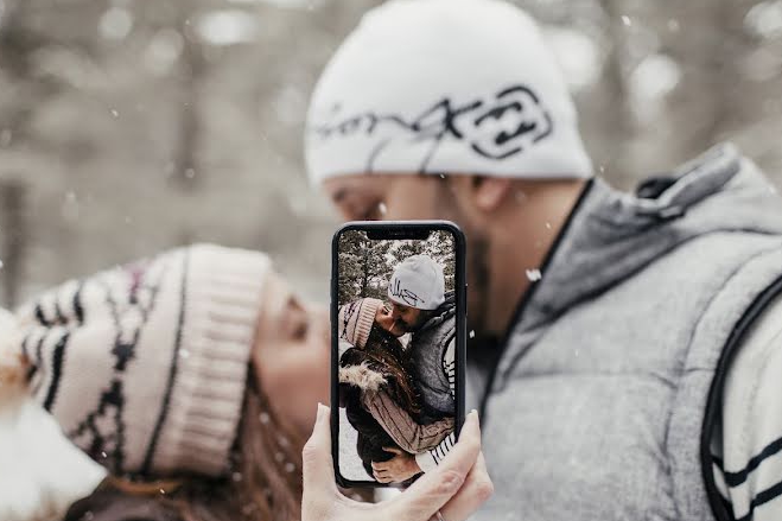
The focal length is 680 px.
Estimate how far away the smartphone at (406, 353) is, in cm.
97.8
